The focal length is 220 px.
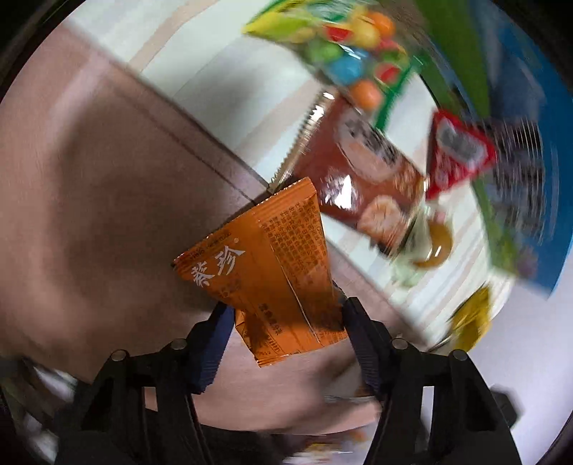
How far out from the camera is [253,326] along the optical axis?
100mm

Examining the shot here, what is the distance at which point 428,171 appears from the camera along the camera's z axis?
4.76 inches

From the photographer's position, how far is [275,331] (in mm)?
102

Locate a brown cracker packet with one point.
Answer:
(362,179)

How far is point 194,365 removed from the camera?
6.0cm

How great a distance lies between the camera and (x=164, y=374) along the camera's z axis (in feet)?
0.17

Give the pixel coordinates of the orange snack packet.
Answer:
[265, 265]

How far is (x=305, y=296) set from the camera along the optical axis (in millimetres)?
96

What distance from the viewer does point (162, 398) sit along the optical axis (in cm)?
4.2

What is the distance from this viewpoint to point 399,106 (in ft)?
0.33
